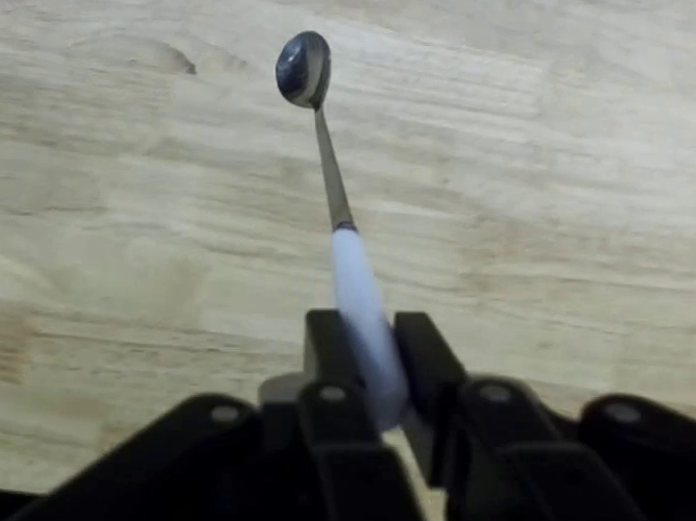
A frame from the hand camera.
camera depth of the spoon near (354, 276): 177 mm
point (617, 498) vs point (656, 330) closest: Point (617, 498)
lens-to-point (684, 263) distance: 564 mm
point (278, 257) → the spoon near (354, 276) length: 311 mm
